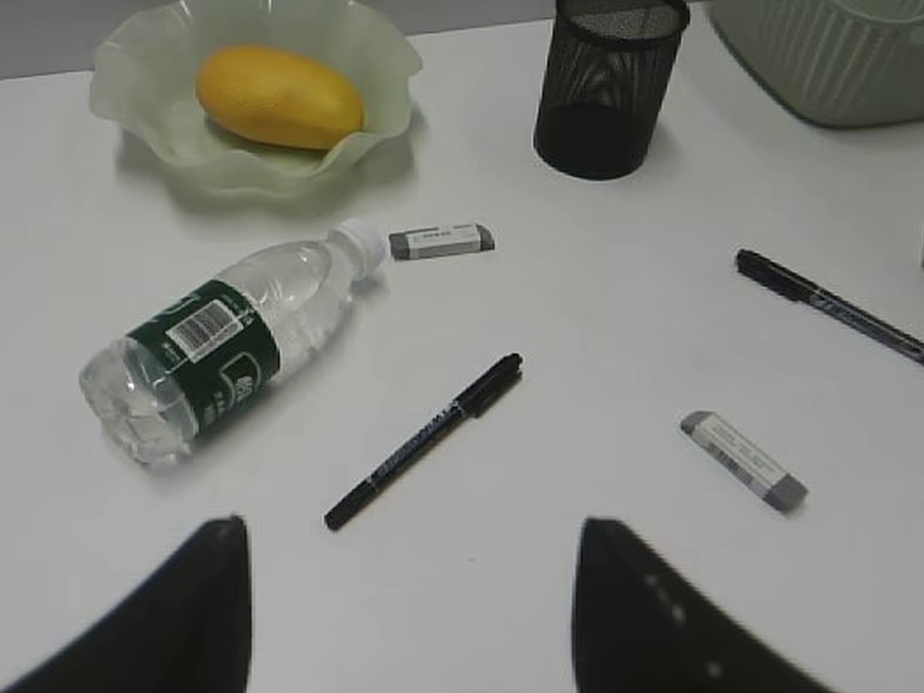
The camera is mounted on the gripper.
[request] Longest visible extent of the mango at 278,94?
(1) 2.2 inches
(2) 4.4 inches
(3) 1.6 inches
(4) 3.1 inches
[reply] (2)
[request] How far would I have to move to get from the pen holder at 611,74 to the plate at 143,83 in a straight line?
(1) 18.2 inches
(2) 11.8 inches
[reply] (2)
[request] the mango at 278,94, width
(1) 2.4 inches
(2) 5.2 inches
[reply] (1)
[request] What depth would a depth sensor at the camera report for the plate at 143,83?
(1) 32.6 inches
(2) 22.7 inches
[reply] (2)
